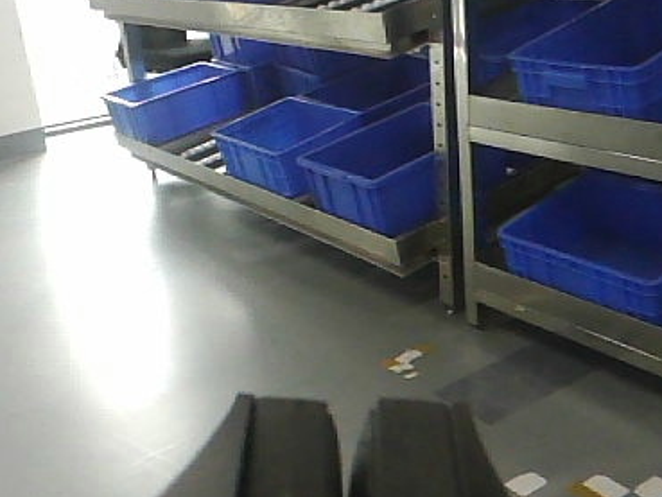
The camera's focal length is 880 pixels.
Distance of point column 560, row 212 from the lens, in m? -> Around 1.97 m.
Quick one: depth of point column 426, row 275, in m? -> Roughly 2.35 m from the viewpoint.
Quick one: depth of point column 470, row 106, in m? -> About 1.85 m from the camera.
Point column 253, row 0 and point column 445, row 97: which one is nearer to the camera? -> Point column 445, row 97, I think.
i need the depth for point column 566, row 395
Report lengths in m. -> The depth is 1.77 m.
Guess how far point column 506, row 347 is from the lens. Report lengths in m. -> It's about 1.96 m away.
